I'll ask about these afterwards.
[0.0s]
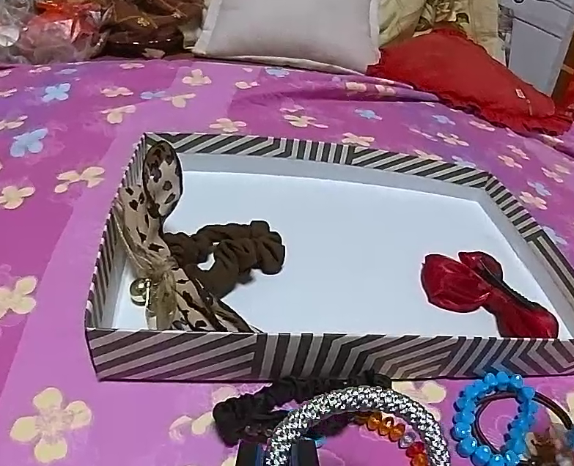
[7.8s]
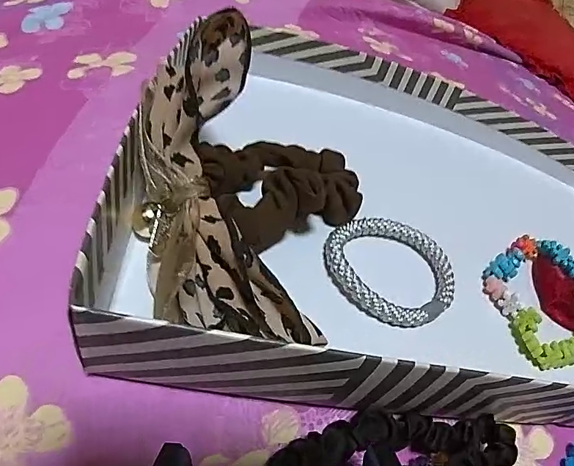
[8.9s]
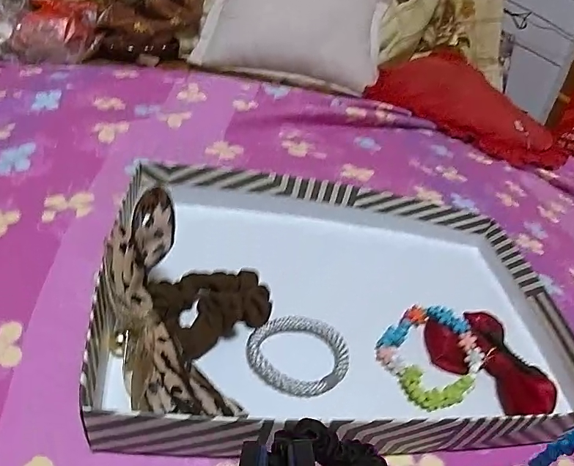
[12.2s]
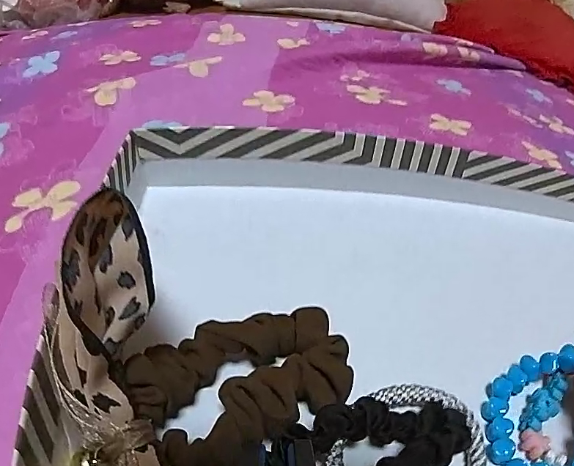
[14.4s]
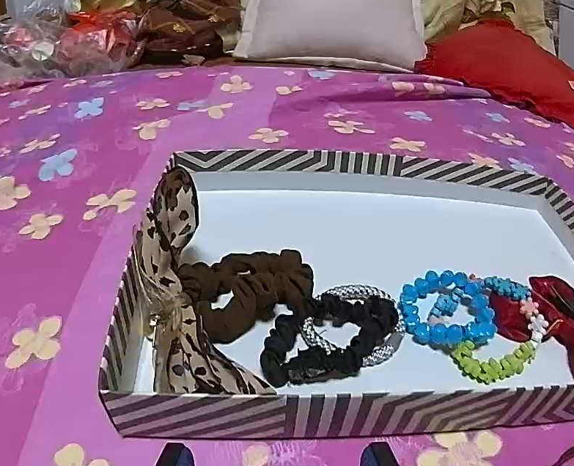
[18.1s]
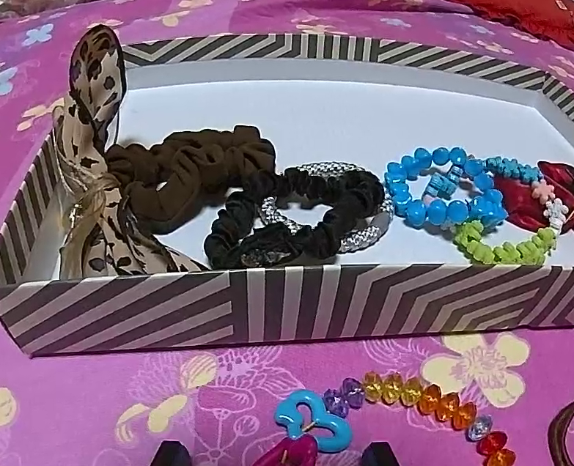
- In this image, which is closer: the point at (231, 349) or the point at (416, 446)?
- Should be the point at (416, 446).
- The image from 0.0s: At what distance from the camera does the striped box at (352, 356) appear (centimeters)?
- Somewhere near 20.7 centimeters.
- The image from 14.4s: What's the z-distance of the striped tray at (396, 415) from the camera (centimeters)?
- Looks like 17.5 centimeters.
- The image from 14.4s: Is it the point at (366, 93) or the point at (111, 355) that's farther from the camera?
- The point at (366, 93), by depth.
